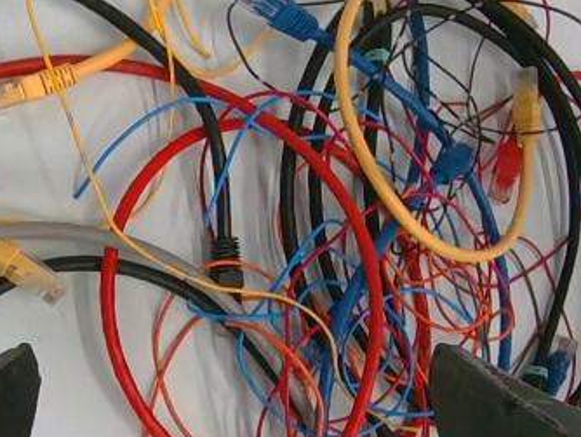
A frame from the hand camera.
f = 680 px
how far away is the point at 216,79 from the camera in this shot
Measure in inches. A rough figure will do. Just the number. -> 12
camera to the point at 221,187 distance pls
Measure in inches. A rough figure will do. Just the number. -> 11
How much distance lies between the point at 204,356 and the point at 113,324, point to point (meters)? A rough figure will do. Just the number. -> 0.05
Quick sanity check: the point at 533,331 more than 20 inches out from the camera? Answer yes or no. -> No
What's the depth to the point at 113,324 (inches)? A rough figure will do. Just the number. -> 10
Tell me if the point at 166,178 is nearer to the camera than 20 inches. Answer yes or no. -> Yes
